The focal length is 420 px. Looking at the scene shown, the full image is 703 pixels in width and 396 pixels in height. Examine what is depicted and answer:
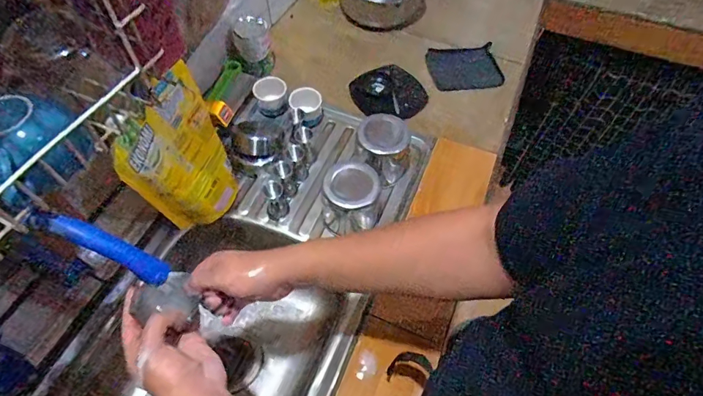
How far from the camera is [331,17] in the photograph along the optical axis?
101.5 cm

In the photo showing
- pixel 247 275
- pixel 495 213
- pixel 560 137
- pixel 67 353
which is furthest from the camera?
pixel 67 353

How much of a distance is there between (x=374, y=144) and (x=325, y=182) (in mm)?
116

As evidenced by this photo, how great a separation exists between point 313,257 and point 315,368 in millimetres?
383

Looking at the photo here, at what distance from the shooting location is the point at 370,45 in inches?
40.28

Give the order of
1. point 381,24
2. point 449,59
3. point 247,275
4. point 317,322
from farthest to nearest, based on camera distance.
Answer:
point 381,24 → point 449,59 → point 317,322 → point 247,275

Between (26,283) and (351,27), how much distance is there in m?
0.832

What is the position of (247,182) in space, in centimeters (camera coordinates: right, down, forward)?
(-19.8, -2.8, 79.4)

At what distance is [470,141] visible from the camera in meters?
0.851

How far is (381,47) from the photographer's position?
1.012m

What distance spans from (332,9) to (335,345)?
2.760 ft

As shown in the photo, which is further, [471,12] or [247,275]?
[471,12]

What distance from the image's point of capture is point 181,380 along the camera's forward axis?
402 millimetres

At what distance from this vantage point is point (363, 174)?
0.688m

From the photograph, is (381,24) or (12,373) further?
(381,24)

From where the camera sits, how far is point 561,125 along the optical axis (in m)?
0.549

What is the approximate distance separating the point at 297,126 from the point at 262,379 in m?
0.460

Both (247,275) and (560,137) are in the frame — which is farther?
(560,137)

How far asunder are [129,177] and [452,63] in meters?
0.716

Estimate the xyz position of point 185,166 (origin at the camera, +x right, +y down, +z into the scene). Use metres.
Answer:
(-0.260, -0.050, 0.657)

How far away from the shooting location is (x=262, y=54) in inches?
35.88

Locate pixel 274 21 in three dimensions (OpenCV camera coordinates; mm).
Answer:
(-188, -433, 1030)

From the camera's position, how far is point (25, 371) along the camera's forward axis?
603mm
